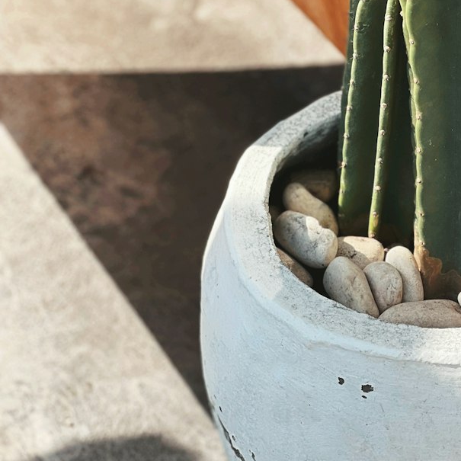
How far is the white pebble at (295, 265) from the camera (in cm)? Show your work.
Endpoints: (276, 250), (314, 284)
Actual size ≈ 4.2 cm
Size in pixels = √((314 − 276)² + (284 − 250)²) = 51 px
Focal length ≈ 2240 px
Depth = focal length × actual size / size in pixels = 2240 × 4.2 / 51 = 184.5 cm
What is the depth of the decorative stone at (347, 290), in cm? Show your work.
Endpoints: (322, 282), (379, 313)
Actual size ≈ 5.4 cm
Size in pixels = √((379 − 322)² + (313 − 282)²) = 65 px
Depth = focal length × actual size / size in pixels = 2240 × 5.4 / 65 = 186.1 cm
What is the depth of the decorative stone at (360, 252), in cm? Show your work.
Endpoints: (337, 252), (384, 252)
Actual size ≈ 4.1 cm
Size in pixels = 384 − 337 = 47 px
Depth = focal length × actual size / size in pixels = 2240 × 4.1 / 47 = 195.4 cm
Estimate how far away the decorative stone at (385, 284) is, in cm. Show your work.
Endpoints: (376, 261), (393, 306)
Actual size ≈ 4.0 cm
Size in pixels = √((393 − 376)² + (306 − 261)²) = 48 px
Depth = focal length × actual size / size in pixels = 2240 × 4.0 / 48 = 186.7 cm
